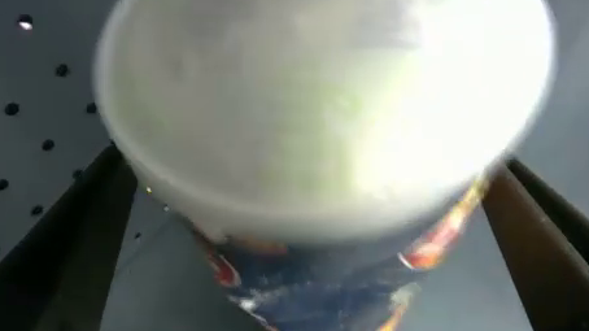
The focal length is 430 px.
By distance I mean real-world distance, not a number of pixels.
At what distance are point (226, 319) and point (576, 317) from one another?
0.653ft

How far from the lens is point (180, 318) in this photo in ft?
0.820

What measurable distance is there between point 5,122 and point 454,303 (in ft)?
0.778

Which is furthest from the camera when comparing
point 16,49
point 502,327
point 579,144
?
point 579,144

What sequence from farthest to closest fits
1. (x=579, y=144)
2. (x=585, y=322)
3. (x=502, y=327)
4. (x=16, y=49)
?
(x=579, y=144) > (x=502, y=327) > (x=16, y=49) > (x=585, y=322)

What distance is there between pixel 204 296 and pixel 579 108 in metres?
0.281

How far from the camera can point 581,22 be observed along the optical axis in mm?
352

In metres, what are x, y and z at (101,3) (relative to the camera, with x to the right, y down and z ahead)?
(-0.083, -0.070, 0.183)

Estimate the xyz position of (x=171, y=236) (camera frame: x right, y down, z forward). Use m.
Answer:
(-0.081, 0.047, 0.279)

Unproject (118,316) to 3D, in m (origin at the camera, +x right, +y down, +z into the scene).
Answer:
(-0.107, 0.092, 0.255)

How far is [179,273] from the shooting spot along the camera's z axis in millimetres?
265

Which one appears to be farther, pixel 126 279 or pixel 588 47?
pixel 588 47

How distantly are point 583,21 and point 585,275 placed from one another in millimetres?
351

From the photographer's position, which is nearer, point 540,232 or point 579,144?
point 540,232

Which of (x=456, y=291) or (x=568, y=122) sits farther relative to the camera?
(x=568, y=122)

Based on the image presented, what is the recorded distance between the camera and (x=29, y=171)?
0.193 metres

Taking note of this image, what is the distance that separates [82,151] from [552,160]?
11.04 inches

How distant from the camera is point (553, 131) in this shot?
0.296 metres

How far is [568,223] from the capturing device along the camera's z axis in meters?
0.091

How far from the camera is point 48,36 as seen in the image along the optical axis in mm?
171

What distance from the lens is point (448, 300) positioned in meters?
0.241

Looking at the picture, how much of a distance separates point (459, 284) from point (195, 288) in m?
0.154

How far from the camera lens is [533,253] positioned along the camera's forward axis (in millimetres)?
94
